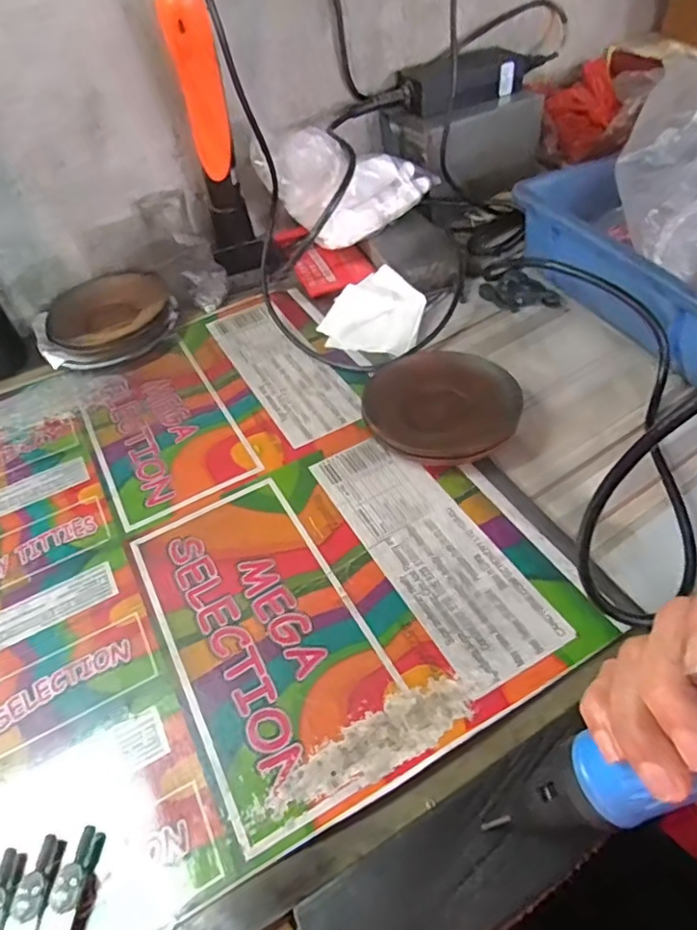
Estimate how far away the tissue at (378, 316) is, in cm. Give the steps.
Edges: (320, 322), (421, 322)
True size ~ 9.6 cm
Size in pixels = 421 - 320 = 101 px
Focal length ~ 600 px
Depth = focal length * true size / size in pixels = 600 * 9.6 / 101 = 57.0 cm
